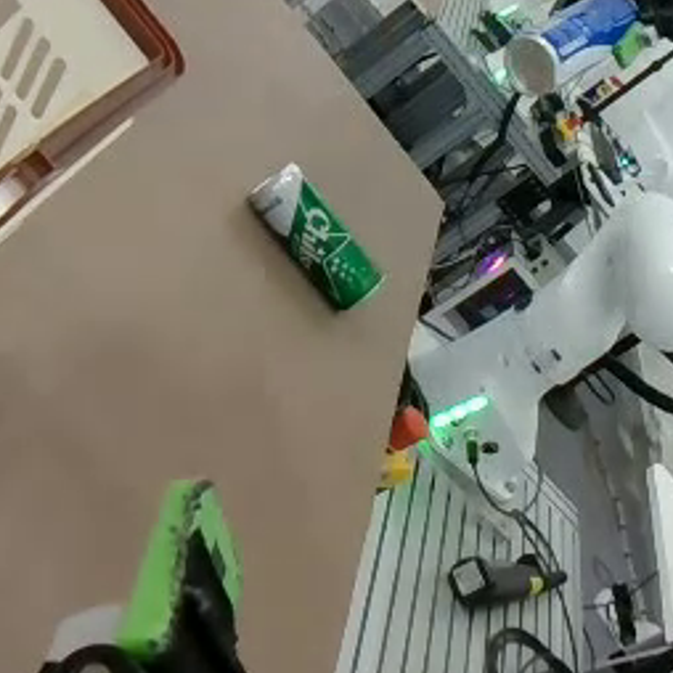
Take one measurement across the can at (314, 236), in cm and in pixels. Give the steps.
Actual size ≈ 13.8 cm
Edges: (269, 177), (364, 301)
Size in the image = √((364 - 269)² + (301 - 177)²) = 156 px
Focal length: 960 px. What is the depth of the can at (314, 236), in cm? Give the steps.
Depth = focal length × actual size / size in the image = 960 × 13.8 / 156 = 84.9 cm
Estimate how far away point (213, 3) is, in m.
1.003
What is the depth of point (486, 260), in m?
3.288
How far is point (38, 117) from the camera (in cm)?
41.7
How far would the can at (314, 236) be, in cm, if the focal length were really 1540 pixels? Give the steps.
Depth = focal length × actual size / size in the image = 1540 × 13.8 / 156 = 136.2 cm
